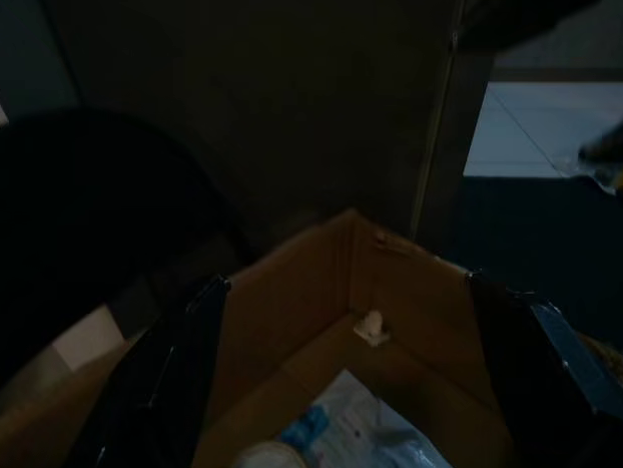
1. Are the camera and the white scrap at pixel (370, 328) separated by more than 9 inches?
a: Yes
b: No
a: Yes
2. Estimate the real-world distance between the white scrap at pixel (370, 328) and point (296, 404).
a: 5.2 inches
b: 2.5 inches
a: 5.2 inches
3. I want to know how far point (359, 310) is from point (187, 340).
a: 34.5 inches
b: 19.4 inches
b: 19.4 inches
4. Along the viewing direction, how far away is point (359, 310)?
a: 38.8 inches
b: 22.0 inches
b: 22.0 inches
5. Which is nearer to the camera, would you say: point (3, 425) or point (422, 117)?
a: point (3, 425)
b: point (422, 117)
a: point (3, 425)
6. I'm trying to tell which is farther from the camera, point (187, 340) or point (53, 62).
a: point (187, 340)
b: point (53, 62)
b: point (53, 62)
